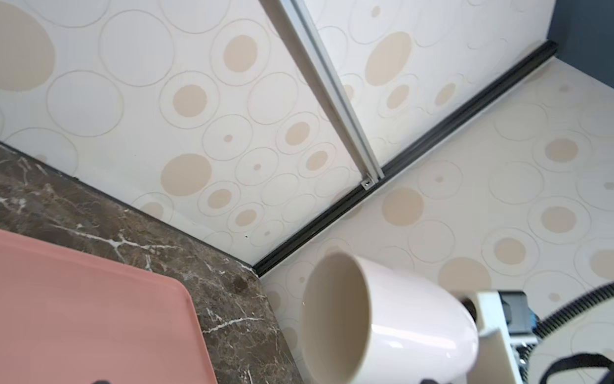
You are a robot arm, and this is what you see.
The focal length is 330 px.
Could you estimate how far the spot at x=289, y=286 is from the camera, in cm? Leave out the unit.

96.2

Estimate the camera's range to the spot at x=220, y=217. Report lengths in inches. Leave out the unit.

30.8

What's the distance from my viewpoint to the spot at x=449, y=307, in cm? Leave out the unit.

23.3

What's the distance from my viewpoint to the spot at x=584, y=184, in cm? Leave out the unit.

80.0

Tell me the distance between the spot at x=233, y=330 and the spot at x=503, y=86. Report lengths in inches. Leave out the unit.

34.2

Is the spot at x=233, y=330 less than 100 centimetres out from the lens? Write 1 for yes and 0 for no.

1

